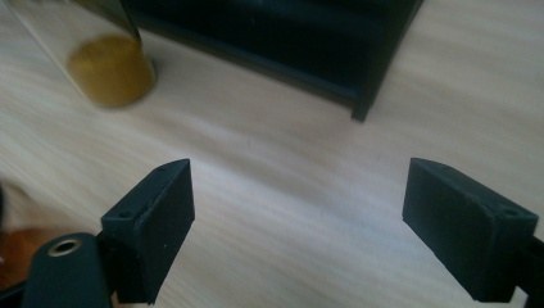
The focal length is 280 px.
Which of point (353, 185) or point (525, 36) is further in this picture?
point (525, 36)

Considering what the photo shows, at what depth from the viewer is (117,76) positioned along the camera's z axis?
20.8cm

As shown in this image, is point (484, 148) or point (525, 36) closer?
point (484, 148)

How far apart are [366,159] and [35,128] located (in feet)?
0.842

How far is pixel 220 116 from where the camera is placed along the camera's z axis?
0.734 feet

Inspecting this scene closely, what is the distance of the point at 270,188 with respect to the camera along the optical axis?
0.192 m

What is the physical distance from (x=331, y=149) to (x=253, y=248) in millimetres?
92

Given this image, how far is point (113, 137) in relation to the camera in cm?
21.3

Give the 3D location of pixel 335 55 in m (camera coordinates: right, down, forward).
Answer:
(0.057, -0.087, 0.247)

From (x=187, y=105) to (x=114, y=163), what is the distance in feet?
0.232

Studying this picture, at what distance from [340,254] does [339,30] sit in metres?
0.207

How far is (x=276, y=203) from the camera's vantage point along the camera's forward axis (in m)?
0.186

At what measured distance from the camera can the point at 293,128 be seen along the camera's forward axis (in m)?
0.218

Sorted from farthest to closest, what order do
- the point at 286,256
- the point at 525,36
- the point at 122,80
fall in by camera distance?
1. the point at 525,36
2. the point at 122,80
3. the point at 286,256

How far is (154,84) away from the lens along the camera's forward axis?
242 millimetres

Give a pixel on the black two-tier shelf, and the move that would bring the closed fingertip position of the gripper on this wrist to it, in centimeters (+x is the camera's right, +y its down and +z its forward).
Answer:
(334, 58), offset (4.6, -9.1, 13.3)

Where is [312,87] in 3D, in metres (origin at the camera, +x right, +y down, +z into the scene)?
(0.034, -0.055, 0.235)

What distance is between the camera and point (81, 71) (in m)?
0.196
